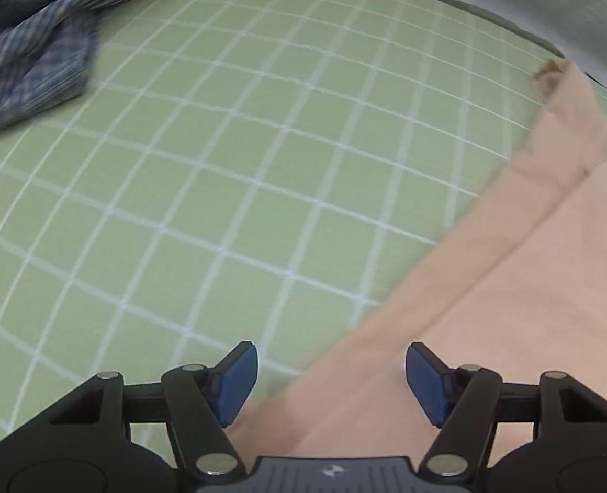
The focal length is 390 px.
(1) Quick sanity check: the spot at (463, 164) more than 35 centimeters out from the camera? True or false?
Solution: False
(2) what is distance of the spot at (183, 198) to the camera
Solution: The spot at (183, 198) sits about 21.5 centimeters away.
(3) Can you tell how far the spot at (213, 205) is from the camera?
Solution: Its depth is about 21.5 centimeters.
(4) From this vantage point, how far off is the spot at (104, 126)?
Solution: Roughly 23.6 centimeters.
